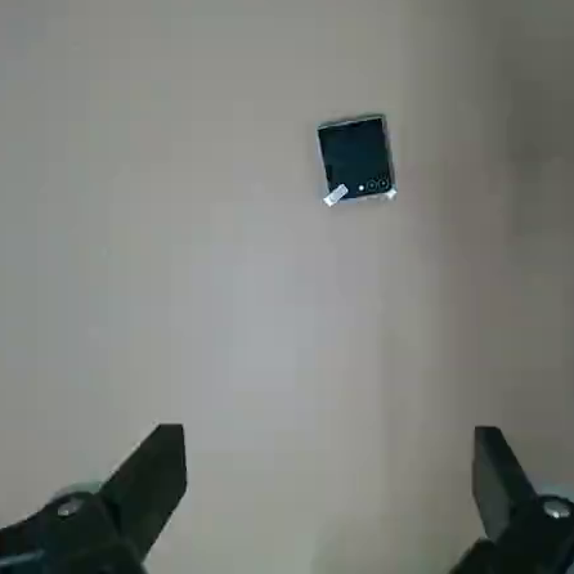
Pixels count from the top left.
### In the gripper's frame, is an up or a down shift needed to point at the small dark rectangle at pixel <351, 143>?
up

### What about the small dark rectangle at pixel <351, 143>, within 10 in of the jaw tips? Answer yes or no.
no

